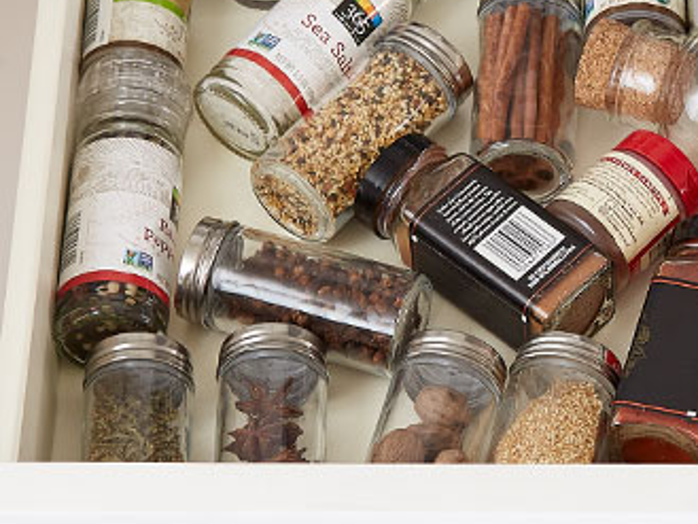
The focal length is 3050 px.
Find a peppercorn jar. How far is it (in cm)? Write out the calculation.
Location: (121, 202)
Opposite edges: (83, 359), (143, 49)
Span in pixels = √((143 - 83)² + (359 - 49)²) = 316 px
Real span ≈ 13.3 cm
Distance = focal length · real span / span in pixels = 3050 · 13.3 / 316 = 128.4 cm
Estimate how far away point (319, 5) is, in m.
1.346
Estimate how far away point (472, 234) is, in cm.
126.4
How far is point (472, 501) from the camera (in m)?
1.105
